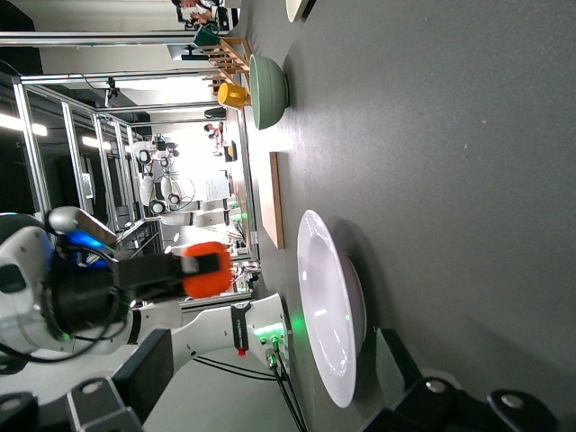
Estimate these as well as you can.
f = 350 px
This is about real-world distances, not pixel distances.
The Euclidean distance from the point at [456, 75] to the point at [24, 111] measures 243.0 centimeters.
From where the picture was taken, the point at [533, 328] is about 15.7 centimeters away.
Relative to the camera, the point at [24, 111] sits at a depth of 194.8 centimeters.
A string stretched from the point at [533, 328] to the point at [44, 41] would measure 174.6 centimeters.
